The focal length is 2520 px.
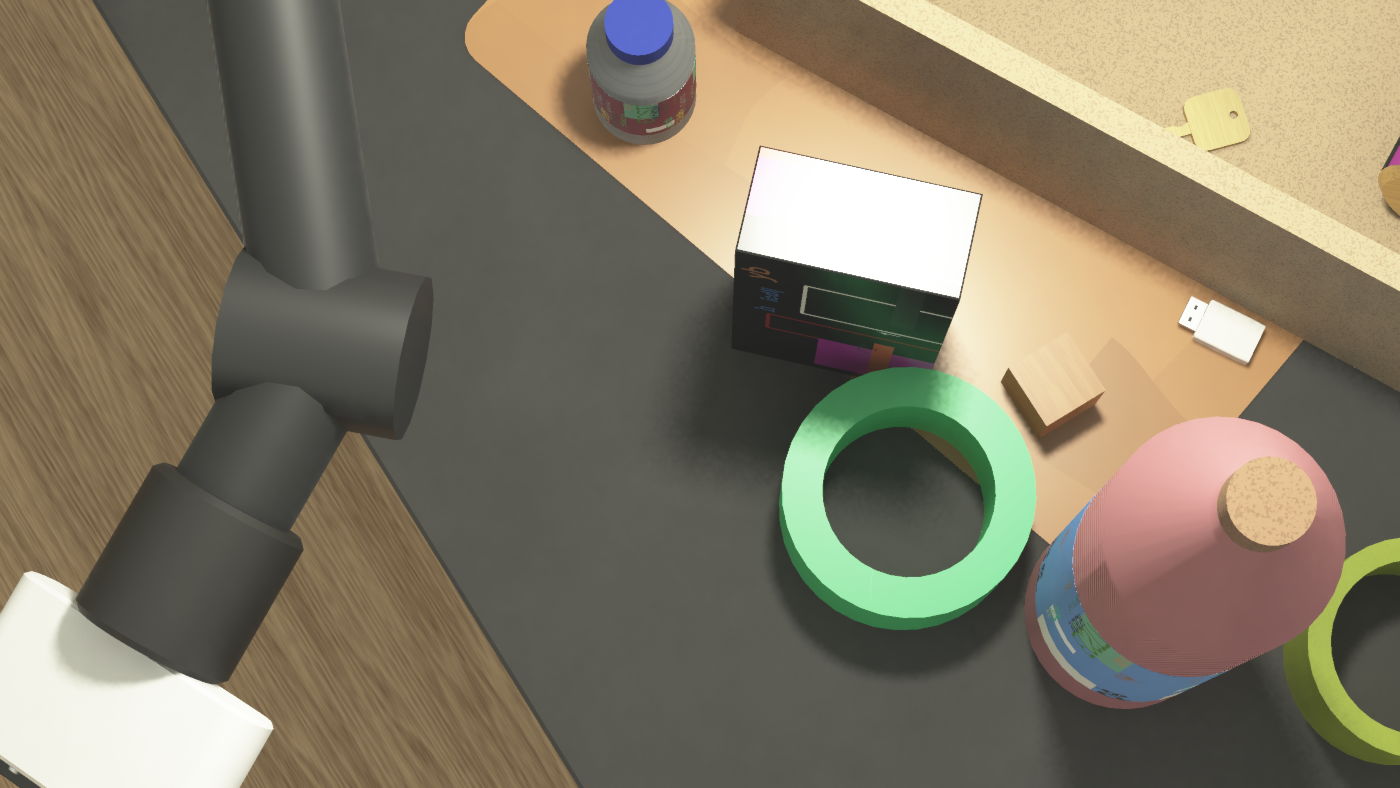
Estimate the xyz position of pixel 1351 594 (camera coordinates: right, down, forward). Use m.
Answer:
(0.295, 0.091, 1.141)

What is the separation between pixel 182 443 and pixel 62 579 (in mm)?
137

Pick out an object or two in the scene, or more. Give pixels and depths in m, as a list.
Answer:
- plug (1222, 329): 1.157 m

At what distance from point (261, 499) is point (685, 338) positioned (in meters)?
0.283

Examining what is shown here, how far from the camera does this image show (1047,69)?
3.494ft

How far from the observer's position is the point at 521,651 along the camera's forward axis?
1.137 m

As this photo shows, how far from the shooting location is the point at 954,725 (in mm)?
1129

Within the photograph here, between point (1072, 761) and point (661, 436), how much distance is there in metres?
0.237

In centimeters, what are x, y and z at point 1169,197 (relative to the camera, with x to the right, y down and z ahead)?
(20.3, -8.5, 108.8)

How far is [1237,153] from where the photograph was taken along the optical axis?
46.41 inches

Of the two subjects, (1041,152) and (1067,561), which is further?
(1041,152)

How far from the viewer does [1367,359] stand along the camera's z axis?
1.142m

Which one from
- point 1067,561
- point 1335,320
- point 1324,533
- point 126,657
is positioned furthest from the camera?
point 1335,320

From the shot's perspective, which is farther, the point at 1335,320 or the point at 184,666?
the point at 1335,320

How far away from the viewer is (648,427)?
1.158m

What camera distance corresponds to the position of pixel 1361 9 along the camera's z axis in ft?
3.914

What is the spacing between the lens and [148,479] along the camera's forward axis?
3.103ft

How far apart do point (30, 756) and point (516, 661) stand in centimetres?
25.5
